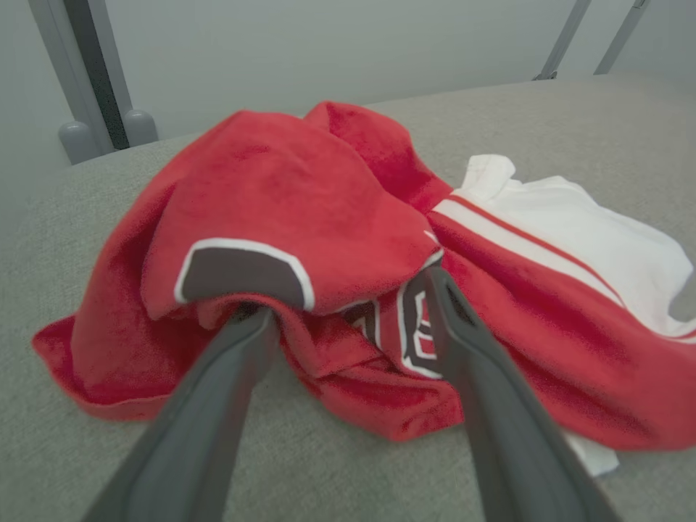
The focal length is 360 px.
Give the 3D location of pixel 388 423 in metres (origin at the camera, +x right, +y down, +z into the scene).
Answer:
(0.014, 0.059, 0.127)

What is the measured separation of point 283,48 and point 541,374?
0.569 meters

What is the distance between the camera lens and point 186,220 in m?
0.093

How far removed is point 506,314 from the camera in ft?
0.459

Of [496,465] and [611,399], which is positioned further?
[611,399]

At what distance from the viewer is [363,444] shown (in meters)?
0.129

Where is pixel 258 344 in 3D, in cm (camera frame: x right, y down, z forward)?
(-2.0, 1.9, 7.9)

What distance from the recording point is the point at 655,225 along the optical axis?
0.225 metres

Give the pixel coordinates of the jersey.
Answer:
[331, 218]

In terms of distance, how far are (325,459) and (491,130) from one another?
0.998 feet

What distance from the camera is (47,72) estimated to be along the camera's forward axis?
39.9 centimetres

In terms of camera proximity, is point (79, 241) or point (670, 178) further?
point (670, 178)

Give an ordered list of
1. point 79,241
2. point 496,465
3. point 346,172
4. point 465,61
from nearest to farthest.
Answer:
1. point 496,465
2. point 346,172
3. point 79,241
4. point 465,61

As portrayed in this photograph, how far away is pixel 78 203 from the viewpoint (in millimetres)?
229

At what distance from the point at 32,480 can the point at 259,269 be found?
0.131 m

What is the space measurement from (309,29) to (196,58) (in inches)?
6.92

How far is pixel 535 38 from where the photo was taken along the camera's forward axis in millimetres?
834

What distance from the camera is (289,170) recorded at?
0.100m
